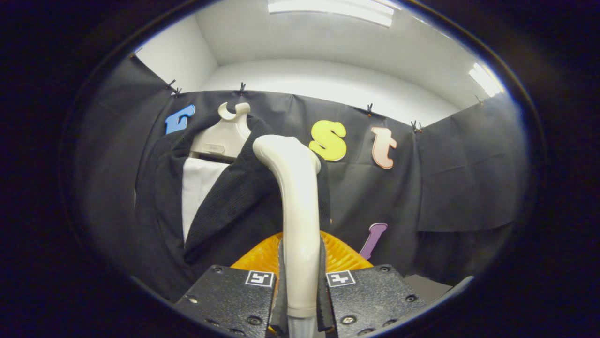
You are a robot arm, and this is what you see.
1. closer one? the small square tag seen at (x=259, y=278) / the dark jacket seen at (x=234, y=206)
The small square tag.
2. Where along the depth axis is the white panel seen at (x=199, y=188), counting from the camera? (Unit: millimetres)
200 millimeters.
3. What's the distance to the point at (x=226, y=70) from the camera position? (Unit: millimetres)
1298 millimeters.
4. If I'm looking through this camera, how far away is the cream garment steamer handle seen at (x=296, y=206)? (Unit: millimetres)
118 millimeters.
5. The point at (x=310, y=131) vs the point at (x=191, y=130): how much deeper into the scene is the first? (Unit: millimetres)
509 millimeters.
